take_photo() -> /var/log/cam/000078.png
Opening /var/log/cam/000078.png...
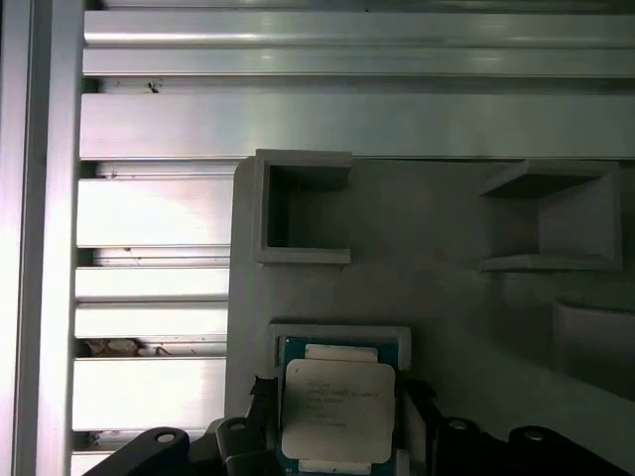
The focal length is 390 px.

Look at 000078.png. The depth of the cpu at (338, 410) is 5.9 in.
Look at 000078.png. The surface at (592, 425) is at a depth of 6.6 in.
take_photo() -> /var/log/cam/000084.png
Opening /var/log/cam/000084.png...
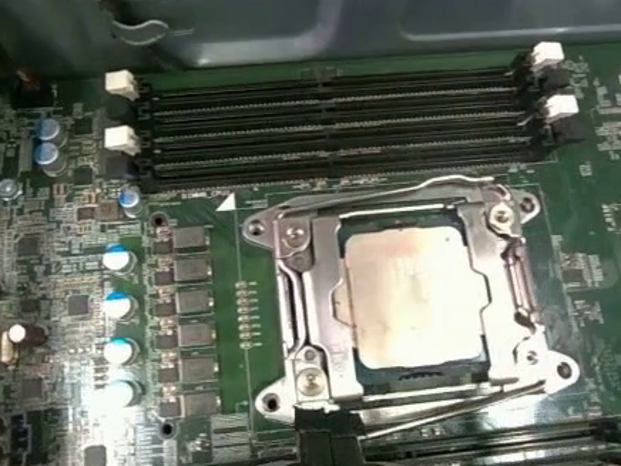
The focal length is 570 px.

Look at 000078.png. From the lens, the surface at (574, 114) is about 7.2 in away.
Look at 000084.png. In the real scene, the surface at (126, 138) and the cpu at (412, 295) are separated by 4.1 in, point to point.
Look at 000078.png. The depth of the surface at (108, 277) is 6.9 in.
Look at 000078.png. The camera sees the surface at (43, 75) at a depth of 7.1 in.
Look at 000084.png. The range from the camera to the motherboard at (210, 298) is 7.2 in.
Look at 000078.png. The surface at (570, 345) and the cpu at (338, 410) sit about 4.0 in from each other.
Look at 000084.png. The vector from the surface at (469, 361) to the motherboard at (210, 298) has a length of 3.3 in.
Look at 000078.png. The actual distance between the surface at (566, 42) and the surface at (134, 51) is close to 8.1 in.
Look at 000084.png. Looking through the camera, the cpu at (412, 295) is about 7.1 in away.
